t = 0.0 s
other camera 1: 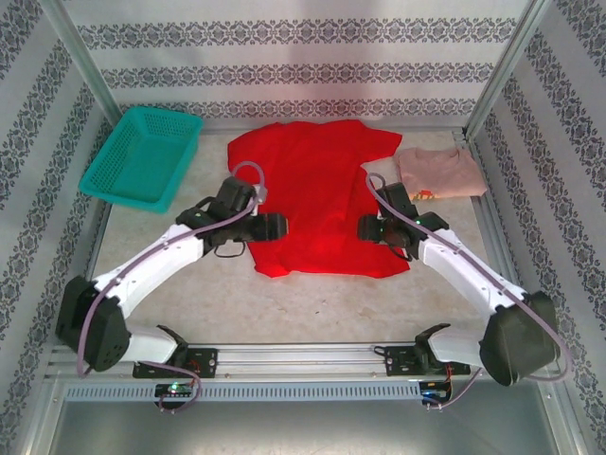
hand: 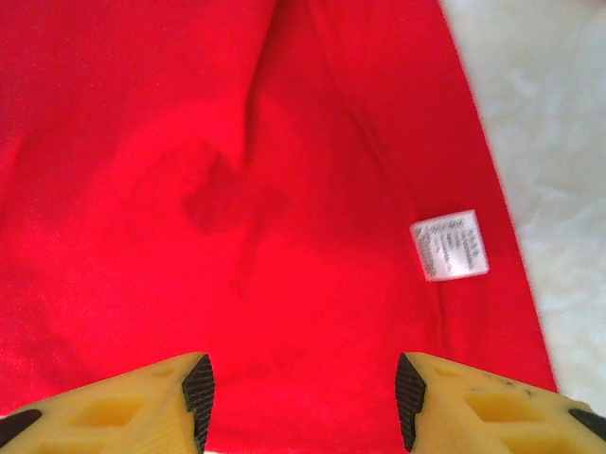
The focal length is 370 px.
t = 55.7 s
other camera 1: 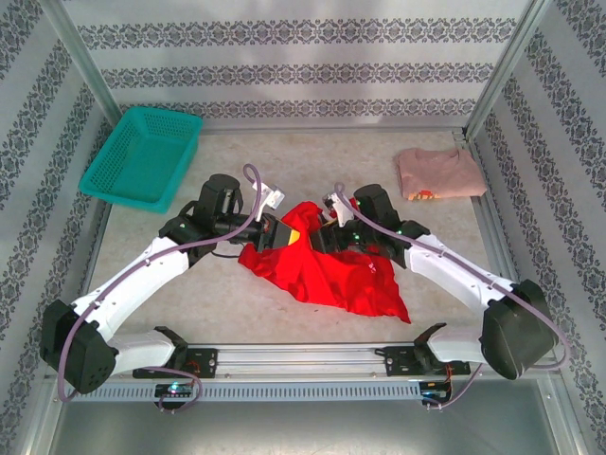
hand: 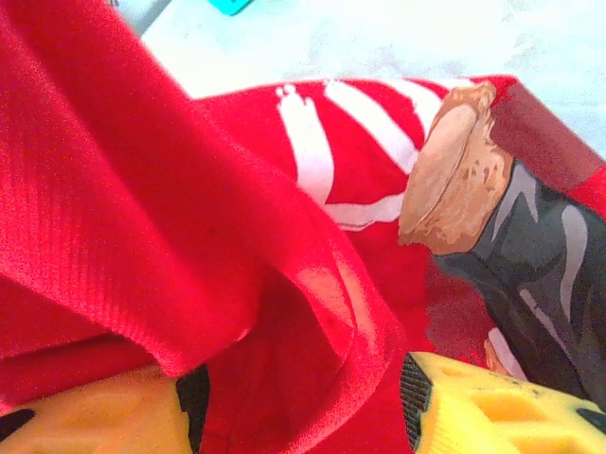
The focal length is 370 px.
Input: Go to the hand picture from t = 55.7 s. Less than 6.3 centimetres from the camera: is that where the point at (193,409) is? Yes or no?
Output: No
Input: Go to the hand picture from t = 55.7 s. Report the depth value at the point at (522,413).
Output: 6.7 centimetres
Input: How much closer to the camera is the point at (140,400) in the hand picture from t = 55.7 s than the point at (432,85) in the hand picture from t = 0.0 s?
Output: 14.0 centimetres
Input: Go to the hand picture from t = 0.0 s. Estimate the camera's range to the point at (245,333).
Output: 21.1 centimetres
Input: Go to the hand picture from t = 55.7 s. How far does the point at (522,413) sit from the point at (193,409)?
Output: 6.8 centimetres
